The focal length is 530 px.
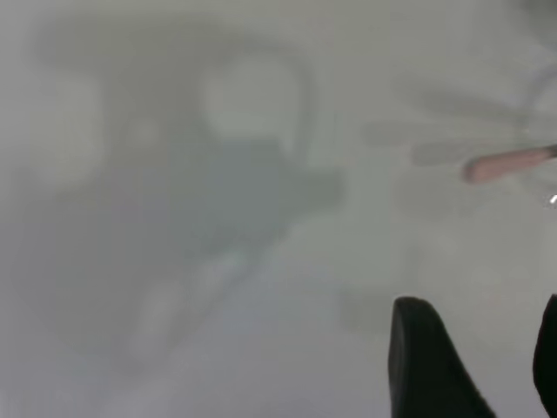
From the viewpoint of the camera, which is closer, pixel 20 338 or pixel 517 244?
pixel 20 338

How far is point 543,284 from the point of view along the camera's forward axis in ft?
1.14

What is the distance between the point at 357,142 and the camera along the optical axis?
309 mm

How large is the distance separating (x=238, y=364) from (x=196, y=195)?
0.10 m

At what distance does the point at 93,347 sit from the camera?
29.5cm

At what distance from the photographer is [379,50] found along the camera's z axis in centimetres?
30.5

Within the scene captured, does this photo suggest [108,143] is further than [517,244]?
No

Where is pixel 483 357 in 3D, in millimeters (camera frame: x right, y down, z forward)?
(128, 91, 346)

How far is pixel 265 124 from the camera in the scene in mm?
298

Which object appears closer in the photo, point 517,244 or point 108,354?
point 108,354

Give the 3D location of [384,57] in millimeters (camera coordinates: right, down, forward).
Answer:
(57, -91, 306)

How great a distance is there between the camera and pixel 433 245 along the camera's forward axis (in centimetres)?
32.8

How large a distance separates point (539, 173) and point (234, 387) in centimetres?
22.7

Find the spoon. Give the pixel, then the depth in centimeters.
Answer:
(509, 164), 33.0 centimeters

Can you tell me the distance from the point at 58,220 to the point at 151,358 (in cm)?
9.2

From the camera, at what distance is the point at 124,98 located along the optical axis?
0.28 m

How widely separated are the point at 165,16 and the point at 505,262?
24.8 centimetres

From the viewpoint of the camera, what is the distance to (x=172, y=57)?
284 millimetres
